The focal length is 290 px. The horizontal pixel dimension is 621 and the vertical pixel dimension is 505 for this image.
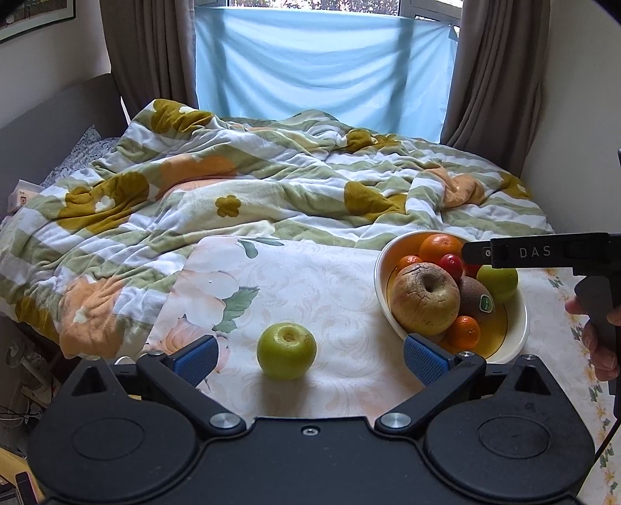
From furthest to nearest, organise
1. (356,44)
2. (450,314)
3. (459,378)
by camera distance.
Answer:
(356,44) → (450,314) → (459,378)

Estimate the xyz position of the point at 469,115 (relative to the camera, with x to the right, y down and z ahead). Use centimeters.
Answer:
(75.4, -73.9, 107.6)

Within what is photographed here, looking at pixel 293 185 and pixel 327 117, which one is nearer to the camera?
pixel 293 185

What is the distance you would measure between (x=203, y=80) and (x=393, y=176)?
1.14 meters

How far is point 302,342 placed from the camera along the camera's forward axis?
235mm

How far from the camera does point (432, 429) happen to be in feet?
0.18

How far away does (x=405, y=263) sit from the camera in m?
0.31

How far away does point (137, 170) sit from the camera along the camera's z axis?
2.468ft

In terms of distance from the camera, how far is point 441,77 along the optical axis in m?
1.11

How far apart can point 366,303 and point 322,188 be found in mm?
488

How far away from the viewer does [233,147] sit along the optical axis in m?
0.80

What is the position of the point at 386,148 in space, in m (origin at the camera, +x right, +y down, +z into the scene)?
(0.284, -0.456, 0.987)

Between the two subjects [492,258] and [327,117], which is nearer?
[492,258]

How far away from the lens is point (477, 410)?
0.06 meters

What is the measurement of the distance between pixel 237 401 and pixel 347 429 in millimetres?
208

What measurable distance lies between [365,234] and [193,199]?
44.4cm

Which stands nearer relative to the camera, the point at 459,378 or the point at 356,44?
the point at 459,378

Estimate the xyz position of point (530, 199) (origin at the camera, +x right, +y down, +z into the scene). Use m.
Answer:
(0.862, -0.283, 0.866)

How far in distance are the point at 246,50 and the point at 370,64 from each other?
0.62 meters

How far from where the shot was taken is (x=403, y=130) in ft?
4.45

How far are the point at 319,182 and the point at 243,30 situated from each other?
104.1 centimetres

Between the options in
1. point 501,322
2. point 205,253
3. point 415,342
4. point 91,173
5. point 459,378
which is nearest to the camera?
point 459,378

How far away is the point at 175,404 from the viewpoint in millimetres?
68
